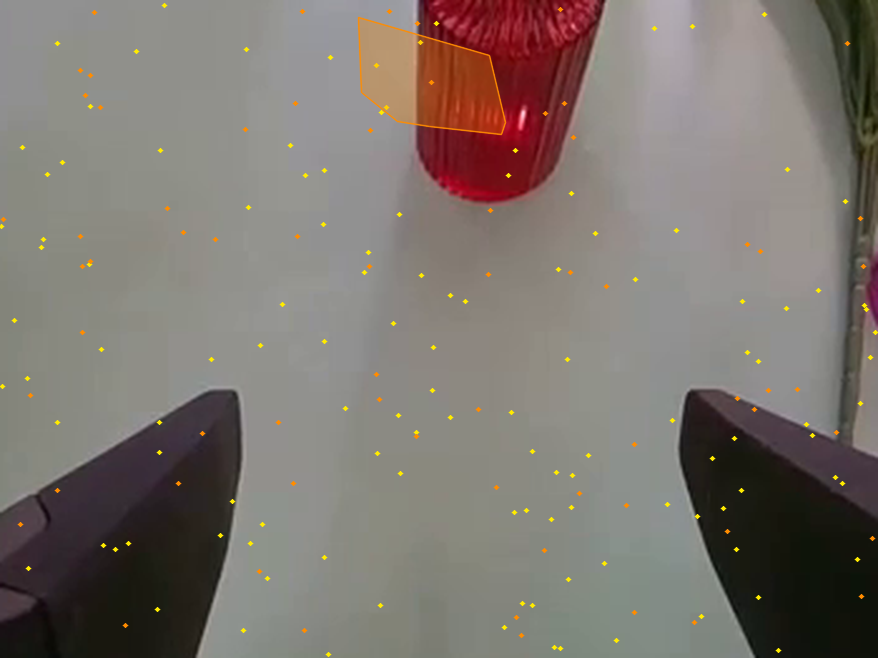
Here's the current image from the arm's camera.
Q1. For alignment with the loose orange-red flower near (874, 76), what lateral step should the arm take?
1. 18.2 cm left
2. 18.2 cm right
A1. 2

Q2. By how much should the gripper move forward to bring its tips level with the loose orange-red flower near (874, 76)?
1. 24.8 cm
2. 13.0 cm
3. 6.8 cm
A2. 1

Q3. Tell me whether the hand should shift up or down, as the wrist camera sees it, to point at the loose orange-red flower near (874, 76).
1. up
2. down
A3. 1

